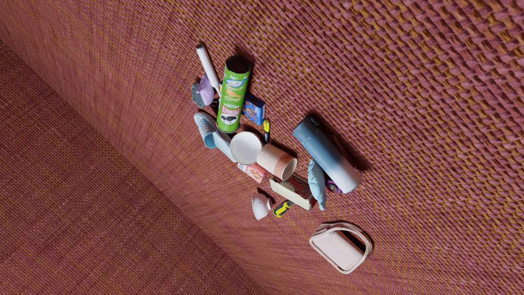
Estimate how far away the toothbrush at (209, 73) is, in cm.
113.7
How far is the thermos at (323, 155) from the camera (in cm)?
97.3
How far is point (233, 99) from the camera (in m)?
1.016
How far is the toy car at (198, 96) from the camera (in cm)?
126.6
